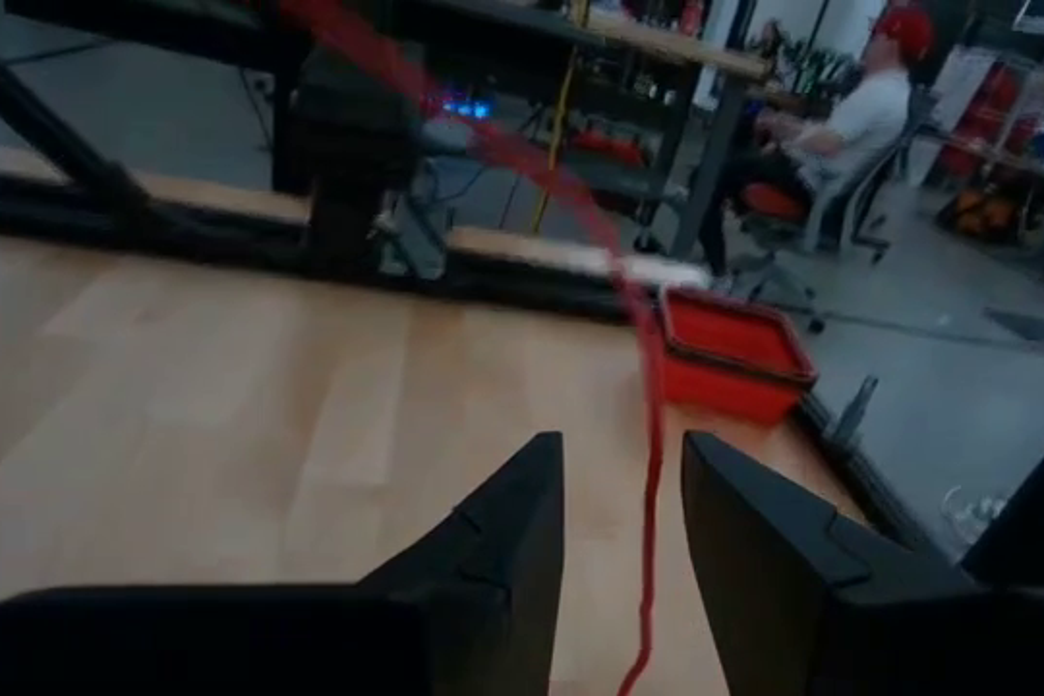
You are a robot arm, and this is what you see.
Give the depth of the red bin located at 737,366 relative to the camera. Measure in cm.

Roughly 44.1 cm.

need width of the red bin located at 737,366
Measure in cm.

Maybe 11.1 cm.

